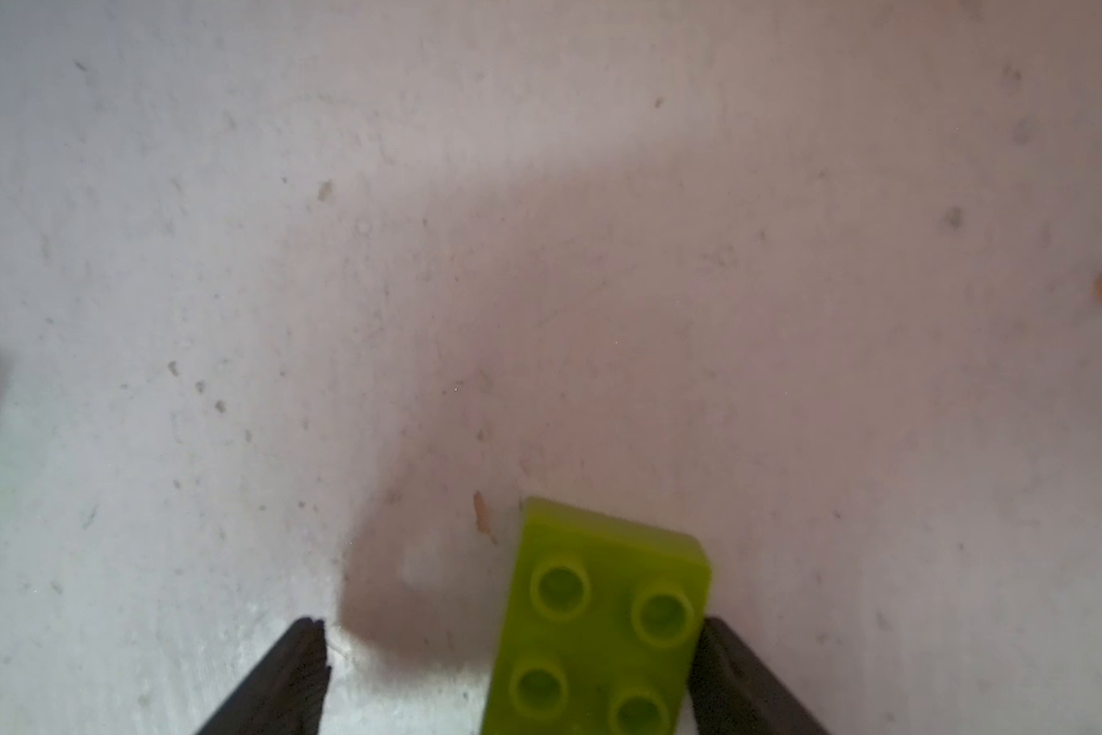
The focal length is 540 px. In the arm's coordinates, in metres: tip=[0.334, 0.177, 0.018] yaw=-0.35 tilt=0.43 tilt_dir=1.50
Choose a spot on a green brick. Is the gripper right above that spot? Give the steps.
Green brick: pixel (609, 588)
Spot straight below the gripper: (493, 648)
Error right in the image ≈ 0.018 m
Error up in the image ≈ 0.014 m
Image right, in the arm's axes = (cos(yaw), sin(yaw)) = (cos(-0.35), sin(-0.35)) = (0.939, -0.343)
Image up, in the arm's axes = (-sin(yaw), cos(yaw)) = (0.343, 0.939)
Move = error right × image right + error up × image up = 0.018 × (0.939, -0.343) + 0.014 × (0.343, 0.939) = (0.022, 0.007) m
Target = tip + move = (0.334, 0.177) + (0.022, 0.007) = (0.356, 0.184) m
Distance to move = √(0.022² + 0.007²) = 0.023 m
Lined up (within 0.02 m)? 0.023 ≥ 0.02, so no
